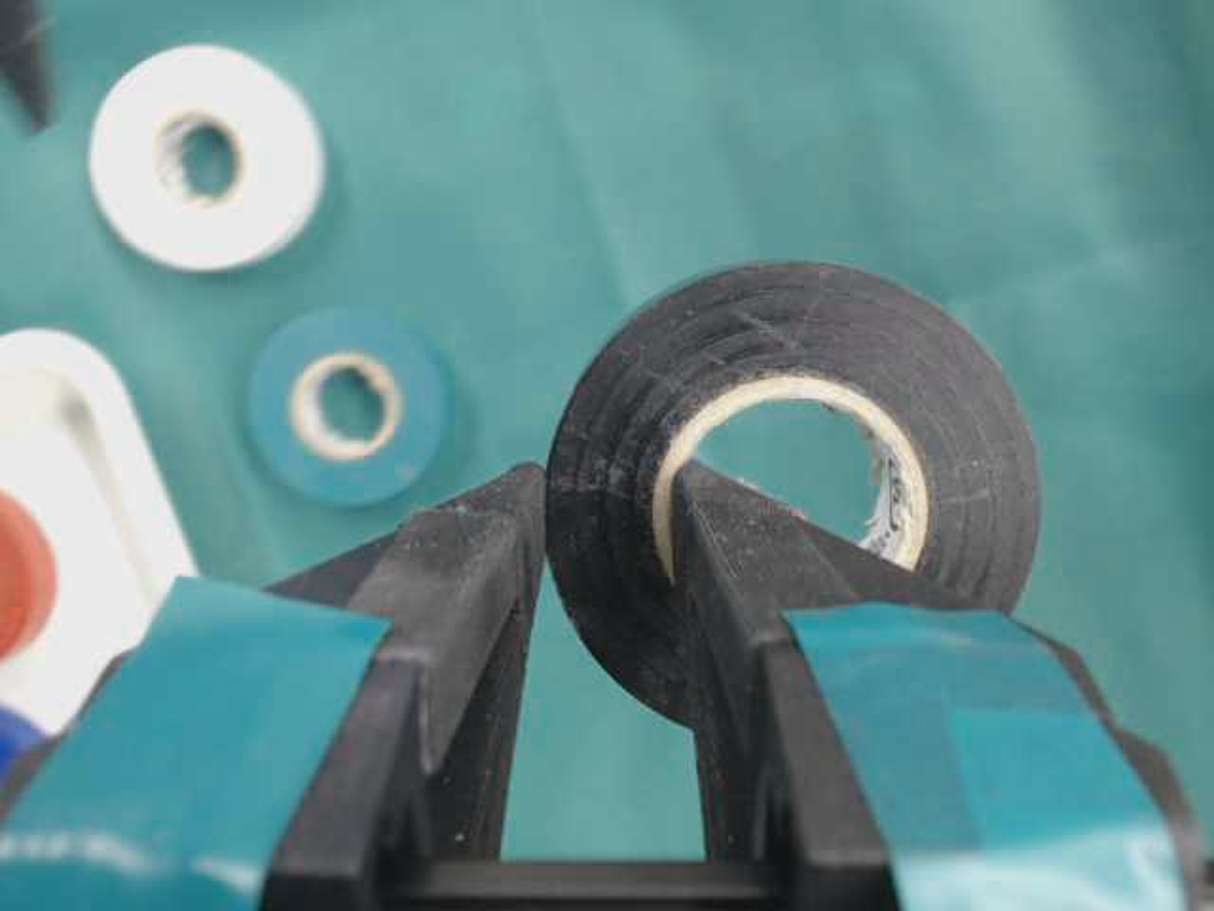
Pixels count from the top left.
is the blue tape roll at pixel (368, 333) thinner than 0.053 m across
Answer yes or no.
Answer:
no
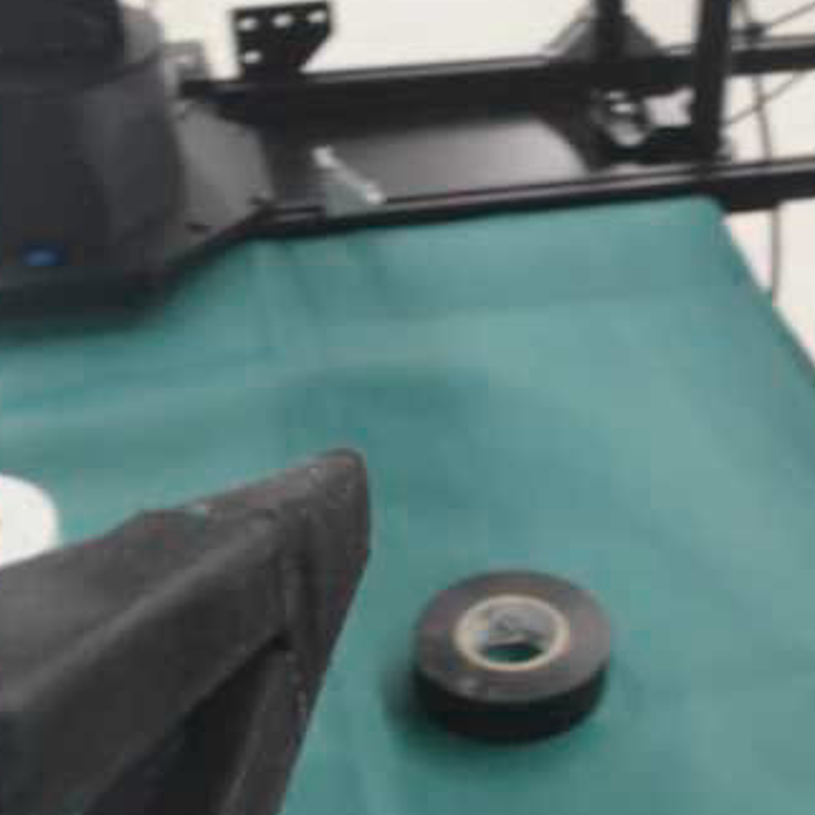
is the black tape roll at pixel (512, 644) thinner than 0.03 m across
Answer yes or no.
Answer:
no
